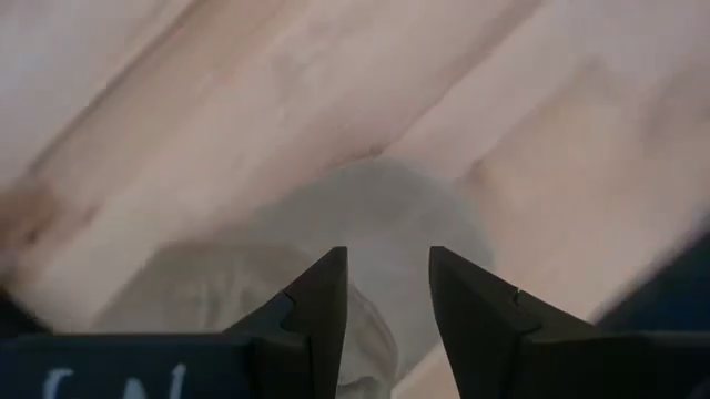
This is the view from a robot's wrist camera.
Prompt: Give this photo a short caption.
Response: Gripper above a blurry wooden surface

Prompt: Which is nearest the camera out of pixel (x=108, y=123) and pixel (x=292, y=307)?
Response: I'd say pixel (x=292, y=307).

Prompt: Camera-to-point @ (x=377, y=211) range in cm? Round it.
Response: 24 centimeters from the camera.

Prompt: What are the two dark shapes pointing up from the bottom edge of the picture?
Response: They look like the black fingers of a gripper.

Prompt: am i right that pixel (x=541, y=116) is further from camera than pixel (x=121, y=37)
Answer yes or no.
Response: Yes

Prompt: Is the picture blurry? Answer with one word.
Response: Yes

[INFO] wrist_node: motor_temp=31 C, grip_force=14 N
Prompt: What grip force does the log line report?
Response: The log line reports a grip force of 14 N.

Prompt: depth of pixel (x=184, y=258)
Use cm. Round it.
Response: That's 23 centimeters.

